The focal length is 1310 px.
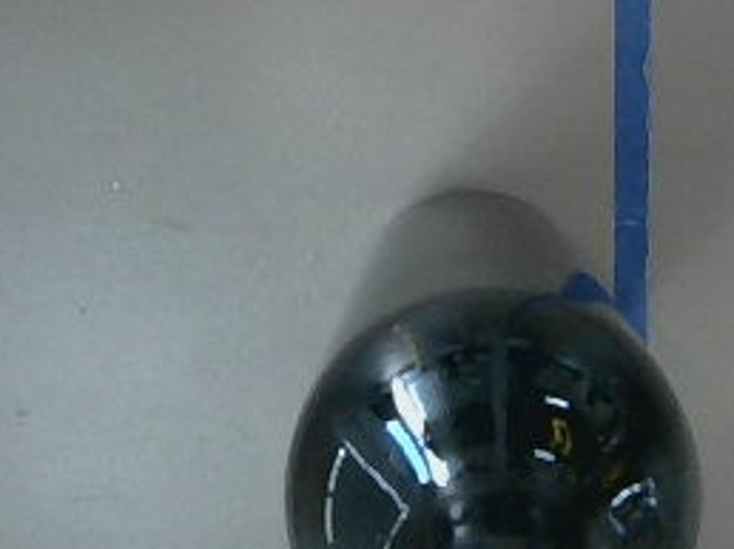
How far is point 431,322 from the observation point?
8.96 inches

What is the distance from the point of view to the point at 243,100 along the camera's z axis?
0.370 meters

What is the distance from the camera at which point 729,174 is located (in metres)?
0.365

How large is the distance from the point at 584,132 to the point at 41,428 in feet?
0.583

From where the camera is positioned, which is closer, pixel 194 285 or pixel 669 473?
pixel 669 473

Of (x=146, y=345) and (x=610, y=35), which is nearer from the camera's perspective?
(x=610, y=35)

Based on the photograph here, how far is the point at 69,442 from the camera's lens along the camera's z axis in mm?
394

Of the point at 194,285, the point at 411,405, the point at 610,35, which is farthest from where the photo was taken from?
the point at 194,285

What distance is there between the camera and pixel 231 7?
0.365 m

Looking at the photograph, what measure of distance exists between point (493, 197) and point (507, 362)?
0.155 m

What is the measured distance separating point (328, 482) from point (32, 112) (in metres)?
0.195

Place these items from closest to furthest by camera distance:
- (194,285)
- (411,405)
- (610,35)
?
(411,405) → (610,35) → (194,285)

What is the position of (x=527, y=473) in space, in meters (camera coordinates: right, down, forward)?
(0.025, 0.031, 0.205)

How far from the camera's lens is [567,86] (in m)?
0.363

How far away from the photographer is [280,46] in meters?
0.367

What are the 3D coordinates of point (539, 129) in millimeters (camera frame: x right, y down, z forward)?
(48, -41, 366)

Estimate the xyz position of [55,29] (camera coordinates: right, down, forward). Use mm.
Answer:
(-86, -68, 370)

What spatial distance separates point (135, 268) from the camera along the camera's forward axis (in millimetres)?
383

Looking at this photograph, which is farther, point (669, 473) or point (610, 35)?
point (610, 35)

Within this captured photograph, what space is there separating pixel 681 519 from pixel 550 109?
16.6cm

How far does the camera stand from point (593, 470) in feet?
0.688

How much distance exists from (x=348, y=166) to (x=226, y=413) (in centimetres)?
8.1

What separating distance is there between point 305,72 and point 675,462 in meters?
0.182
